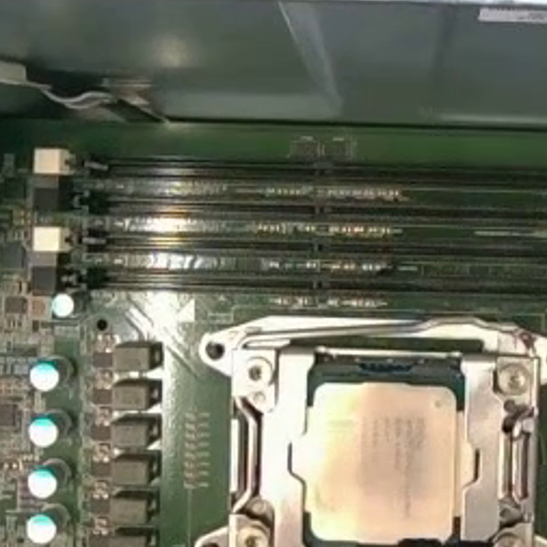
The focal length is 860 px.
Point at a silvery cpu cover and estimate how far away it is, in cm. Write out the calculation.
Pixel: (519, 461)
Edges: (230, 452), (535, 461)
Span in the image = sqrt((535 - 230)^2 + (461 - 452)^2) = 305 px
True span: about 8.2 cm
Depth = focal length * true span / span in the image = 860 * 8.2 / 305 = 23.1 cm
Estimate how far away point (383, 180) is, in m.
0.236
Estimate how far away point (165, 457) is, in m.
0.237
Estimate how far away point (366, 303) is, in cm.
23.7
